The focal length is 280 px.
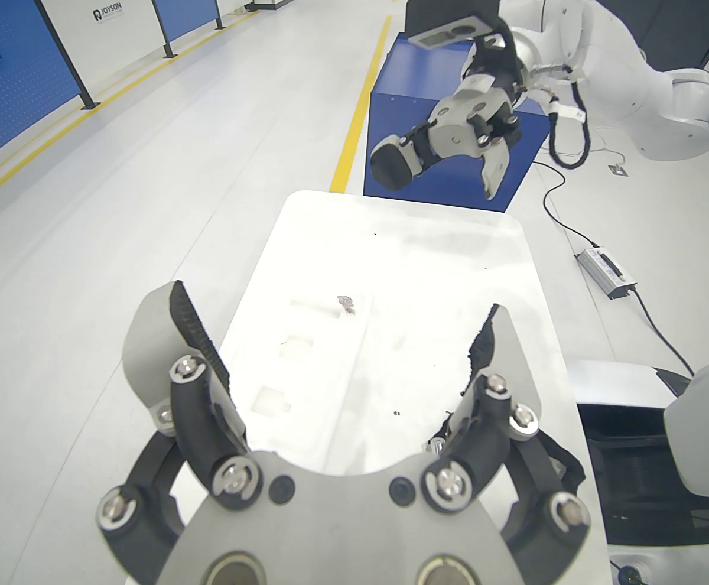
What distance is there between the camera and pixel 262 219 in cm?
156.3

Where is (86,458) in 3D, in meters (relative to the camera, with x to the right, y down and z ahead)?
(-0.927, 0.575, 0.876)

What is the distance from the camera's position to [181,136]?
2076 millimetres

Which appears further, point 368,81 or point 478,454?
point 368,81

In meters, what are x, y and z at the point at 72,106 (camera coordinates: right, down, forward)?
(-2.618, -1.740, 2.304)

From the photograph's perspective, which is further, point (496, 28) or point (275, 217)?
point (275, 217)

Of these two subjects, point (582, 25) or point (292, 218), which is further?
point (292, 218)

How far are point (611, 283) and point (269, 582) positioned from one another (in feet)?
5.873

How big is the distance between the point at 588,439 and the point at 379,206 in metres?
0.835

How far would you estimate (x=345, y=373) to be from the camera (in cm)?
46.6

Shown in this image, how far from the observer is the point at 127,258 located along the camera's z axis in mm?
1365

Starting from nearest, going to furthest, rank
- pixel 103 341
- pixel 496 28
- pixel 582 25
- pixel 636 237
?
pixel 496 28, pixel 582 25, pixel 103 341, pixel 636 237

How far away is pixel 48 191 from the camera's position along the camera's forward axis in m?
1.663

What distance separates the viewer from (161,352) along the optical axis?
0.266 feet

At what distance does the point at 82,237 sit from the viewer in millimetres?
1438

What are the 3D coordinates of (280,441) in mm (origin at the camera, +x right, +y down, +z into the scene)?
(-98, 198, 368)

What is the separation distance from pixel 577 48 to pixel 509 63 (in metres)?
0.097

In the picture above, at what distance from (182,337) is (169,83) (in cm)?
389.2

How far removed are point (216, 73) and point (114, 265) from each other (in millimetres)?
2706

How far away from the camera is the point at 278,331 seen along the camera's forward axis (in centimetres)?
47.3

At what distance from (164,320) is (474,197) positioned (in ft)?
2.727

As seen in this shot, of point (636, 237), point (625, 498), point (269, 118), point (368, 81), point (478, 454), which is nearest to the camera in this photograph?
point (478, 454)

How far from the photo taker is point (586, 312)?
1.305 m
